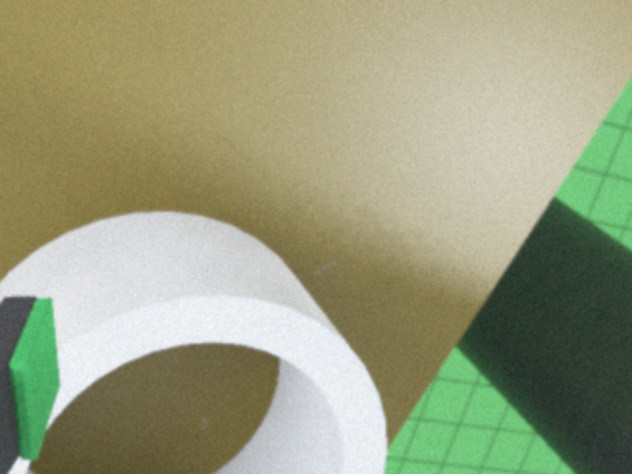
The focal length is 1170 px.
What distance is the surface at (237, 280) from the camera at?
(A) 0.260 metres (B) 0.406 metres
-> A
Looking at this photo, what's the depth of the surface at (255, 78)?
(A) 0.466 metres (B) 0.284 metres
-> B
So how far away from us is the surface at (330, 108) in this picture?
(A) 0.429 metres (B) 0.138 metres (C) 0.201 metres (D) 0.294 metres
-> D
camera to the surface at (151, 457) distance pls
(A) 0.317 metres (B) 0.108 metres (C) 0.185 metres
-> A
